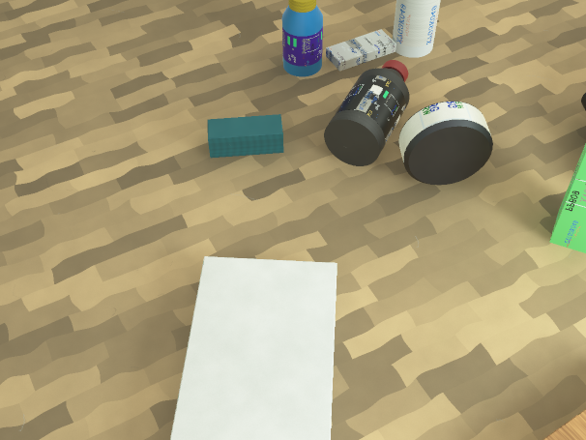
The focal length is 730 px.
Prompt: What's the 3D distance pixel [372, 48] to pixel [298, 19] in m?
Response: 0.109

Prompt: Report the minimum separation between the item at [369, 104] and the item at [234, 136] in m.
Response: 0.042

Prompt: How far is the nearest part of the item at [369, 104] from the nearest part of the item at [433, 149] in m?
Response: 0.015

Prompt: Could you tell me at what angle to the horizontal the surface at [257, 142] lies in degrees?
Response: 90

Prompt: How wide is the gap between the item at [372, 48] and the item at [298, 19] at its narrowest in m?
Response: 0.009

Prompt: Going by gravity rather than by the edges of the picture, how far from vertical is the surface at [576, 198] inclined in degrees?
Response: 0

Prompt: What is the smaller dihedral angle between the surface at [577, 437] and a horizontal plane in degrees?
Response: 0

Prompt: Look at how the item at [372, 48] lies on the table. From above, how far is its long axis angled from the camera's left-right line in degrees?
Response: 28

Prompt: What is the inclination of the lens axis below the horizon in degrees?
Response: 49

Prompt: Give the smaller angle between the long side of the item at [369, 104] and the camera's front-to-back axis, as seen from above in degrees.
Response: 26

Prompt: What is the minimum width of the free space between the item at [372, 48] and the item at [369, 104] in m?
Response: 0.052

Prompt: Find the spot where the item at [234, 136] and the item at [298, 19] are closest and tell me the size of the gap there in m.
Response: 0.099

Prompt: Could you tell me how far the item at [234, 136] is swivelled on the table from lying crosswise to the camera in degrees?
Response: 5

